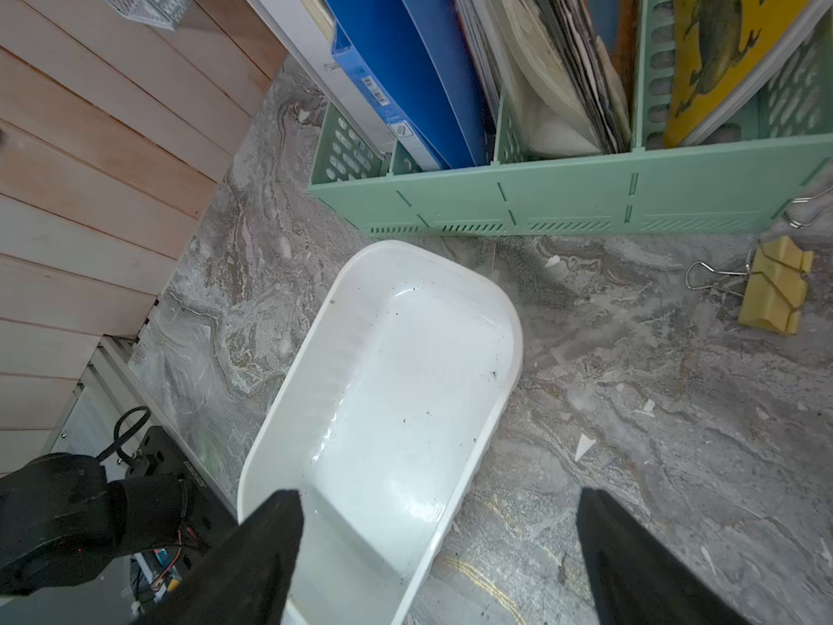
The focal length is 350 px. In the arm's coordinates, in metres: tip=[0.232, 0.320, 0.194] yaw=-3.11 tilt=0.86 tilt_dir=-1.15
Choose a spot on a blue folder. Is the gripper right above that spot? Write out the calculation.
Blue folder: at (394, 71)
Where the gripper would land: (544, 459)
Offset right in the picture: about -0.042 m
Offset up in the picture: about 0.194 m
Picture right, in the arm's axes = (cos(yaw), sin(yaw)) = (cos(-3.11), sin(-3.11)) = (-1.000, -0.032)
Picture up, in the arm's axes = (-sin(yaw), cos(yaw)) = (0.032, -1.000)
Move = offset right * picture right + offset up * picture up = -0.042 * (-1.000, -0.032) + 0.194 * (0.032, -1.000) = (0.048, -0.193) m
Target = tip + move = (0.232, 0.320) + (0.048, -0.193) = (0.280, 0.127) m
Length of the move = sqrt(0.048^2 + (-0.193)^2) = 0.199 m
Lined up (within 0.02 m)? 0.199 >= 0.02, so no
